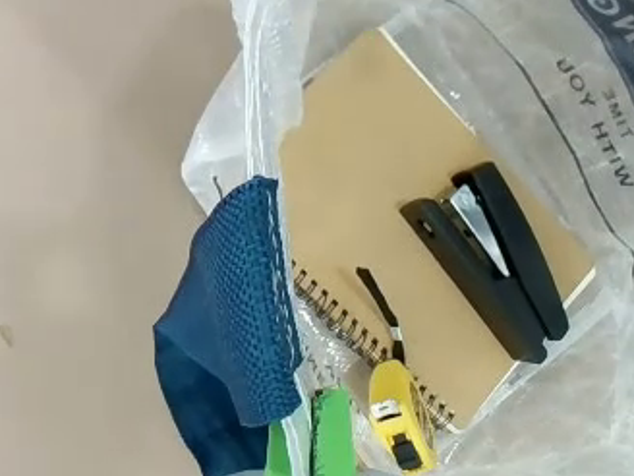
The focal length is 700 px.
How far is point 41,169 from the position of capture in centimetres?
37.3

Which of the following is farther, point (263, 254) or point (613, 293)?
point (613, 293)

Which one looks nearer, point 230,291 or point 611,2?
point 230,291

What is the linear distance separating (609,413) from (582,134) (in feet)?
0.485

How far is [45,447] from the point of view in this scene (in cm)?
36.7

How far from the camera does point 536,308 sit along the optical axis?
1.253 ft

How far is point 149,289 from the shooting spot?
1.253 feet

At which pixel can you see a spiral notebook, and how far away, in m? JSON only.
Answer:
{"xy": [374, 169], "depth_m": 0.386}

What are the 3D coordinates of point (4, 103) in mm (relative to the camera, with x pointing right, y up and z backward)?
(-178, 78, -369)

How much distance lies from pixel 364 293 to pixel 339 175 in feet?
0.215

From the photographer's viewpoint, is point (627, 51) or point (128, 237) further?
point (128, 237)

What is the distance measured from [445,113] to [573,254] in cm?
11.6

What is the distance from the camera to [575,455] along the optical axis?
1.084 ft

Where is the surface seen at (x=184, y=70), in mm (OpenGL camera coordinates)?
(-76, 96, -389)

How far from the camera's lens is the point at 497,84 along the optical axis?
37.3 cm

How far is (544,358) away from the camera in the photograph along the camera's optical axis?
1.278ft

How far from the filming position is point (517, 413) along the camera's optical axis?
15.21 inches

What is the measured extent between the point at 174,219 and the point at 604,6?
248 millimetres
